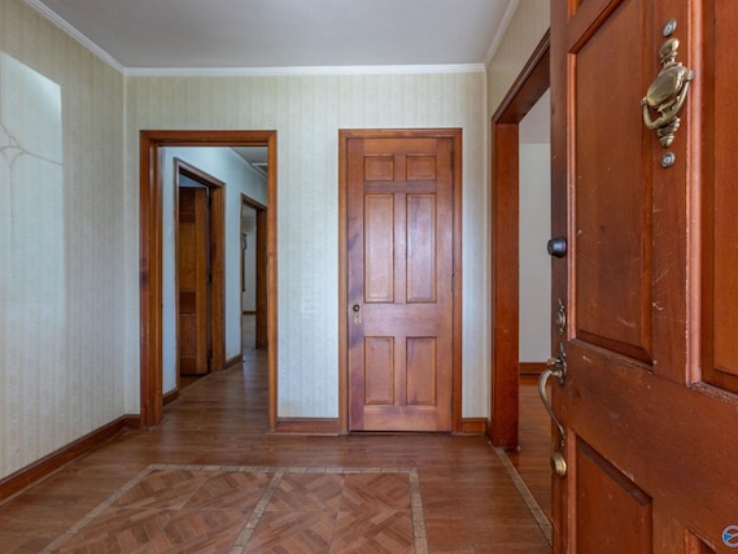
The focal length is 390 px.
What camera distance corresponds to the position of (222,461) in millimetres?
2443

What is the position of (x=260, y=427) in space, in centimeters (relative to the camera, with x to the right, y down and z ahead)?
(-81, 112, 294)

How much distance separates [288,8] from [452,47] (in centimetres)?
105

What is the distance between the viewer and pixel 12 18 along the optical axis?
2098 millimetres

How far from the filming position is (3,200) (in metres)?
2.03

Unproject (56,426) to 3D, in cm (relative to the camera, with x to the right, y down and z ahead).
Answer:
(-183, 87, 237)

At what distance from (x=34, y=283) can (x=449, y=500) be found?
251 cm

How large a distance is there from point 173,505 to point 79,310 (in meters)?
1.37

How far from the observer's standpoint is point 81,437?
2542 millimetres

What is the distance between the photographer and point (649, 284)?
24.2 inches

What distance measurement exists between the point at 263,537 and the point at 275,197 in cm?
205

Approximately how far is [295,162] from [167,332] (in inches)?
77.1

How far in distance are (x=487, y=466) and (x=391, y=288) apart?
50.6 inches

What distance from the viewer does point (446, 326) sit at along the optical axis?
2779mm

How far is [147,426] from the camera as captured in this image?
2.96m

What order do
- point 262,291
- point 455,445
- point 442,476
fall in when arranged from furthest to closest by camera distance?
1. point 262,291
2. point 455,445
3. point 442,476

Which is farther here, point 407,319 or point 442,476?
point 407,319

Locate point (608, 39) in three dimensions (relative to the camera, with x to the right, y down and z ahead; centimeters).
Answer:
(46, -46, 73)

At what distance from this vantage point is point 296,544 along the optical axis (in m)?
1.68

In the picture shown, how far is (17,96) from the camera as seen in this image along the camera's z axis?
211 cm

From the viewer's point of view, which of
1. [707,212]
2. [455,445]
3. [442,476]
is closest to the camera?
[707,212]

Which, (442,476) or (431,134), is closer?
(442,476)

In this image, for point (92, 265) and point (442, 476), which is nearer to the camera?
point (442, 476)
